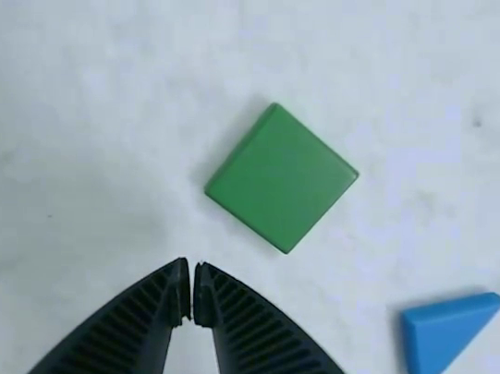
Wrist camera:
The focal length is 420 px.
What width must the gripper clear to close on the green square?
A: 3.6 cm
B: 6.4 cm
A
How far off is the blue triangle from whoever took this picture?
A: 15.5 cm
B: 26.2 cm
A
